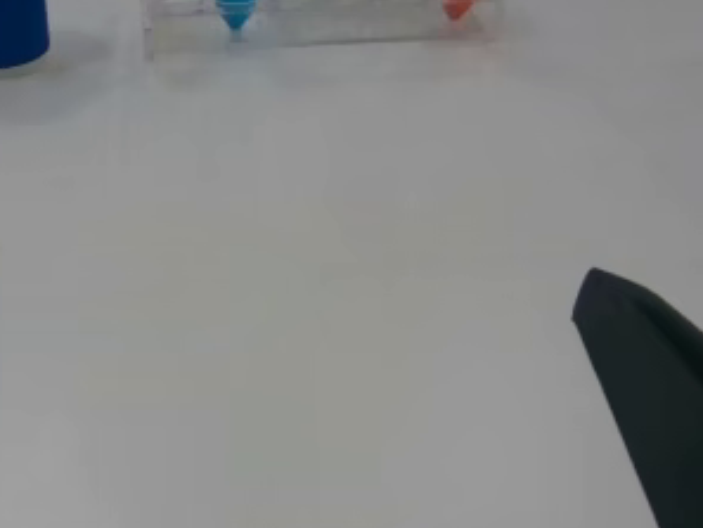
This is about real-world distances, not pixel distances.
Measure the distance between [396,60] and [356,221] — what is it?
0.181 m

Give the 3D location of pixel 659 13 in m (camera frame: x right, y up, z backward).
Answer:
(0.210, 0.174, -0.593)

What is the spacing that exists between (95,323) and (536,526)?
0.614ft

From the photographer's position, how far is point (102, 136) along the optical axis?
16.91 inches

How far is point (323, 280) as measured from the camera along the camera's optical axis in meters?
0.345

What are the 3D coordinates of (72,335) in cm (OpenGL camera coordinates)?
(-11.7, -2.9, -30.7)

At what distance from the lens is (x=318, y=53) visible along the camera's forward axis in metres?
0.524

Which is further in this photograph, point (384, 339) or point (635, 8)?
point (635, 8)

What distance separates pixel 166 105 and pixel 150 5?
98 millimetres

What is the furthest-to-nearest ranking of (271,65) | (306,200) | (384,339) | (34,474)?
(271,65), (306,200), (384,339), (34,474)

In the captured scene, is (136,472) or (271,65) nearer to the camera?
(136,472)

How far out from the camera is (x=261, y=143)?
0.431 meters

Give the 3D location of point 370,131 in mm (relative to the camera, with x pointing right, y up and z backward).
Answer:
(9, 74, -449)

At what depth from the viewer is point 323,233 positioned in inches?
14.65

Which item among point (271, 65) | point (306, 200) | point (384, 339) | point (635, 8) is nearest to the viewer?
point (384, 339)

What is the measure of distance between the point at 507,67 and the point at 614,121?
0.267 ft

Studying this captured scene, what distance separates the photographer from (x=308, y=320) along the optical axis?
1.066 ft

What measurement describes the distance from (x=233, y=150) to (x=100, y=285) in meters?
0.127

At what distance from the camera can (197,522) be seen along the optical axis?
24.5 cm

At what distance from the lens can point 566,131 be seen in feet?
1.506

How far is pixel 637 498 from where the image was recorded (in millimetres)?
270

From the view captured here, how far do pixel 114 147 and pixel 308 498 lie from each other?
0.249 meters

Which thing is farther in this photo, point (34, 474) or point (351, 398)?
point (351, 398)
